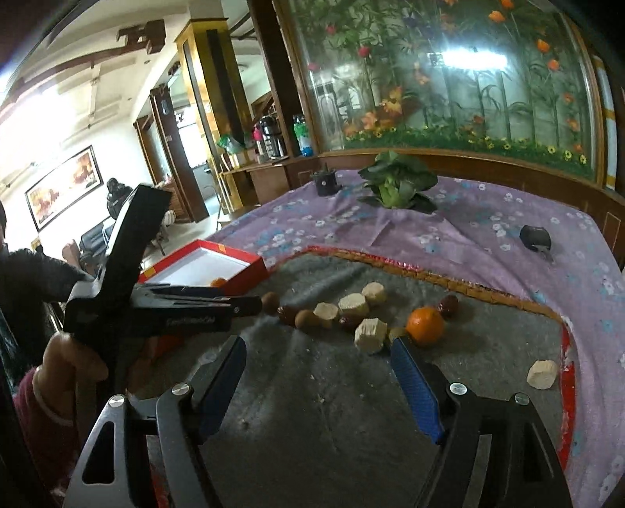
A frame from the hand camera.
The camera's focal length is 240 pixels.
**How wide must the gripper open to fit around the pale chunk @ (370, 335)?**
The pale chunk @ (370, 335): about 1.0 inches.

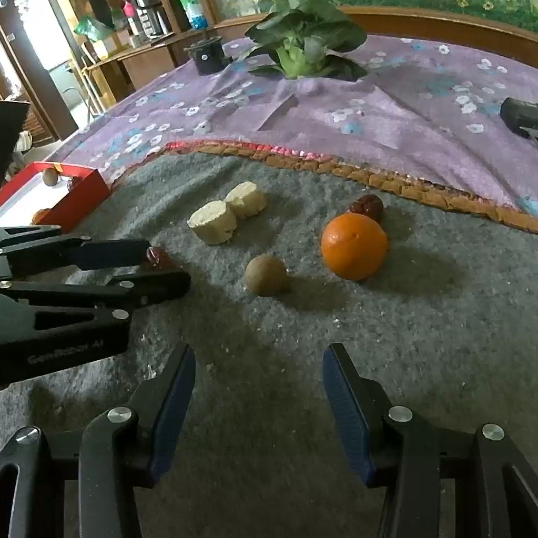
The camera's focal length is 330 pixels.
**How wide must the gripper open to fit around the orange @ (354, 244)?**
The orange @ (354, 244): about 1.3 inches.

